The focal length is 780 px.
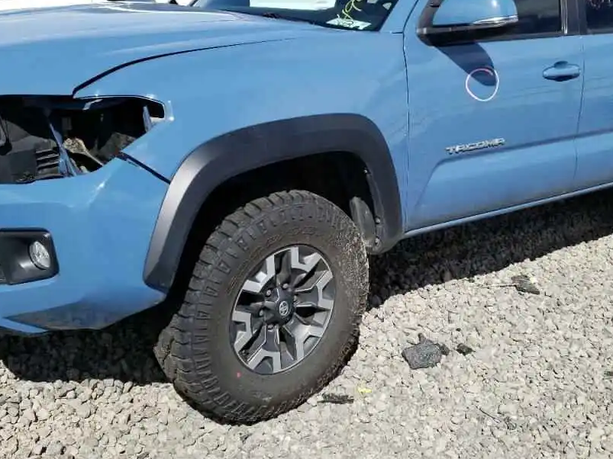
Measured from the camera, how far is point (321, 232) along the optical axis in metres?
2.80

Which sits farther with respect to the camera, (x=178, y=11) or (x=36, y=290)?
(x=178, y=11)

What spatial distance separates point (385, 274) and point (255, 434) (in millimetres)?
1466

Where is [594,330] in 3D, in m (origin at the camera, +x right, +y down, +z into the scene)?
(1.40, 0.49, 3.77)

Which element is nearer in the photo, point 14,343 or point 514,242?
point 14,343

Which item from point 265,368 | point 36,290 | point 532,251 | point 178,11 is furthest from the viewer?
point 532,251

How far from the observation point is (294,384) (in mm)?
2916

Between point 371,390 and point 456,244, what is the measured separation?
161 centimetres

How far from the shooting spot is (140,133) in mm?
2500

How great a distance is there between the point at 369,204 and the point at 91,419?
4.27 feet

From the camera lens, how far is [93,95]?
2340 millimetres

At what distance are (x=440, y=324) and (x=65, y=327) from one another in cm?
185

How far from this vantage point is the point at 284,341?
291 cm

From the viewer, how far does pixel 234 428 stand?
2.93 m

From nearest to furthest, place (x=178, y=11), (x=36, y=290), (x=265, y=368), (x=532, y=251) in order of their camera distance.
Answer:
(x=36, y=290) < (x=265, y=368) < (x=178, y=11) < (x=532, y=251)

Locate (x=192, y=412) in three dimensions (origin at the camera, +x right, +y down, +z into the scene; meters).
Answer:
(-0.43, 0.69, 3.02)

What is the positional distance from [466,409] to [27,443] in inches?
63.7

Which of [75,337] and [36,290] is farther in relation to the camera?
[75,337]

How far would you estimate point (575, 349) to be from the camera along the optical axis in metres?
3.59

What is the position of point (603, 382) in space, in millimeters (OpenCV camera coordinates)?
(1275, 657, 3344)

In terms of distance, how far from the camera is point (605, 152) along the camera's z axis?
386cm

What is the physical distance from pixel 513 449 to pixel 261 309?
3.49 ft

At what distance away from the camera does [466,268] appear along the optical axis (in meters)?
4.32
